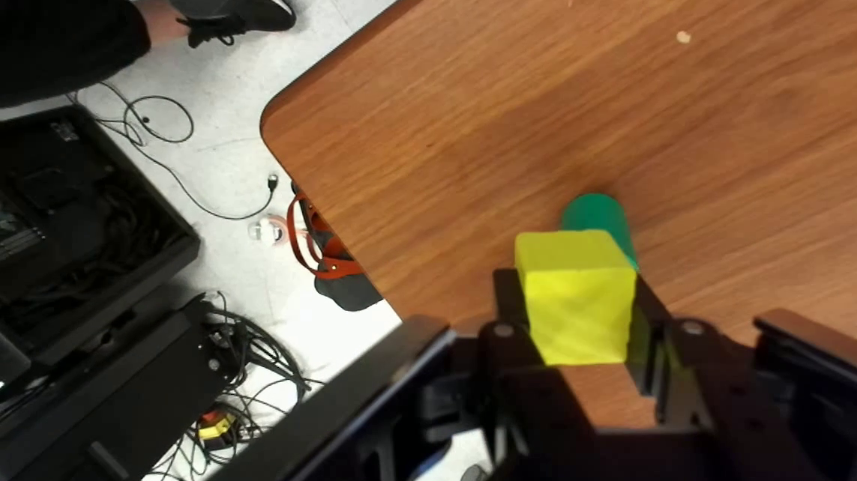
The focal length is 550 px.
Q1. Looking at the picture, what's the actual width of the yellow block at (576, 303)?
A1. 1.2 in

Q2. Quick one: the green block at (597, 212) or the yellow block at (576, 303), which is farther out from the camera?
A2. The green block

